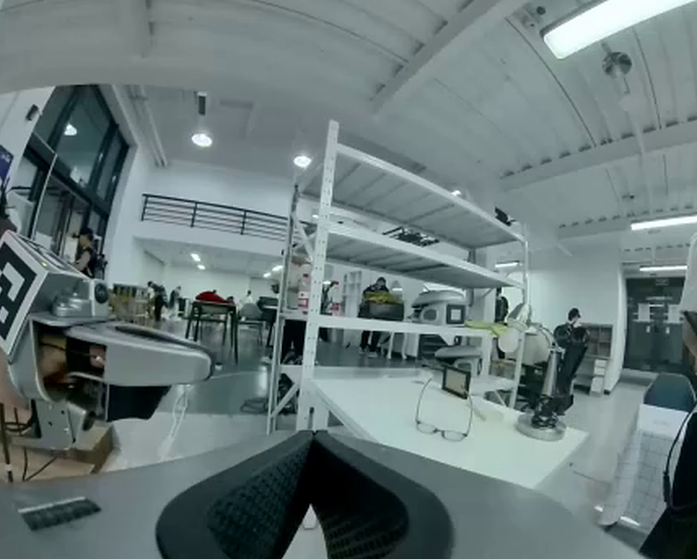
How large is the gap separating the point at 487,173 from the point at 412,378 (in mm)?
2817

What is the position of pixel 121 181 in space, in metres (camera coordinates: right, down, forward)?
(-5.272, -2.507, 4.280)

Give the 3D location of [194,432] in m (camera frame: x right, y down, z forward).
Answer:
(-0.979, 0.982, 1.217)

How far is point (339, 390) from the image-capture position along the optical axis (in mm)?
858

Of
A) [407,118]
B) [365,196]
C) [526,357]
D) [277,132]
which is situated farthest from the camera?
[277,132]

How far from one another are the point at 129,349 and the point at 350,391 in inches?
33.01

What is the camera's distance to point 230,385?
1.969 metres

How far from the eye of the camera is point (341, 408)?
2.221 feet

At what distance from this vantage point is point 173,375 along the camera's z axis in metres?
0.132

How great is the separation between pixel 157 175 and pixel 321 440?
826.6cm

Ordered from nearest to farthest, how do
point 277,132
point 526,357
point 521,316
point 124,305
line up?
1. point 521,316
2. point 124,305
3. point 526,357
4. point 277,132

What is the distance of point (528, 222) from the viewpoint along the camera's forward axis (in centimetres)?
366.6

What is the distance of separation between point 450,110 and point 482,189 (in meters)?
1.170

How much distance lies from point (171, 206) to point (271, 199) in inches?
109.57

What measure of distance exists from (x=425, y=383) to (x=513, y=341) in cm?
63.3

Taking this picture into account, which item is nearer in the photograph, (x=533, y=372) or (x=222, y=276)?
(x=533, y=372)

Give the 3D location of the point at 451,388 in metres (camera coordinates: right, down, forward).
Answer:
(0.438, 0.441, 0.936)

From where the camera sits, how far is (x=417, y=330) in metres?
1.281

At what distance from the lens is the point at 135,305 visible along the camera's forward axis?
3.629m

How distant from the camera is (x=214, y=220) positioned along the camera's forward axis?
6.058m

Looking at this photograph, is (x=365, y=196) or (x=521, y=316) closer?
(x=521, y=316)

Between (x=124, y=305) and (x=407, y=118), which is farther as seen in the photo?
(x=124, y=305)

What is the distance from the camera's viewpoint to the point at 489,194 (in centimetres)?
277.7
